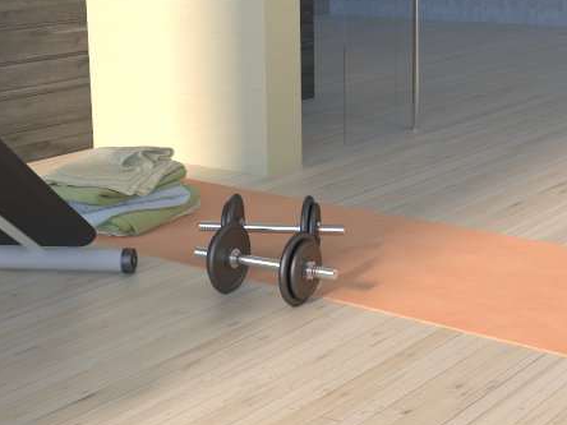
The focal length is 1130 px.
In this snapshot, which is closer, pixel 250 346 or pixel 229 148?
pixel 250 346

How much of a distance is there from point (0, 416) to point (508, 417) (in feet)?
3.04

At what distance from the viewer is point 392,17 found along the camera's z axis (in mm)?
4452

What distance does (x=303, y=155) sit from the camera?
4.27 m

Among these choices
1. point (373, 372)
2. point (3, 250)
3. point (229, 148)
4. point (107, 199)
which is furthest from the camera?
point (229, 148)

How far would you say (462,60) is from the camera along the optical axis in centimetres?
683

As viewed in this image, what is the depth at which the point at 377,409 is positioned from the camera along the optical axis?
211cm

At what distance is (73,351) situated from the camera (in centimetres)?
240

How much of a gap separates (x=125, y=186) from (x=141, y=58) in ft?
3.63

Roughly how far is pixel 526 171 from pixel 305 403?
6.69 feet

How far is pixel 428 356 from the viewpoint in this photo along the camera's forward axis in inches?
92.2

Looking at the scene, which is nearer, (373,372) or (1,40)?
(373,372)

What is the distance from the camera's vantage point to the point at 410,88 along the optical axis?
182 inches

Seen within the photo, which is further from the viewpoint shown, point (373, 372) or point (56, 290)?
point (56, 290)

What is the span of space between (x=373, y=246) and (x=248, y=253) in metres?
0.44

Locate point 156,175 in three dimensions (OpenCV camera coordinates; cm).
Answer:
(-37, -11, 329)

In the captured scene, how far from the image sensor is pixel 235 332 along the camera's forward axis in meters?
2.49

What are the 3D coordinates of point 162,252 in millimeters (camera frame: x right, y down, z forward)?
(-327, 106, 3077)

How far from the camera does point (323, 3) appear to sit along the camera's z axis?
193 inches

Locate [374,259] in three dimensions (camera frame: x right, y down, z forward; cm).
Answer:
(24, 12, 298)

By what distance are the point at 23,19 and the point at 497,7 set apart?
18.6ft

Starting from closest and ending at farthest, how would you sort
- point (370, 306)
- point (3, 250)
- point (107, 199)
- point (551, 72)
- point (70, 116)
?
point (370, 306) < point (3, 250) < point (107, 199) < point (70, 116) < point (551, 72)

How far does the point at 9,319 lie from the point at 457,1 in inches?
284
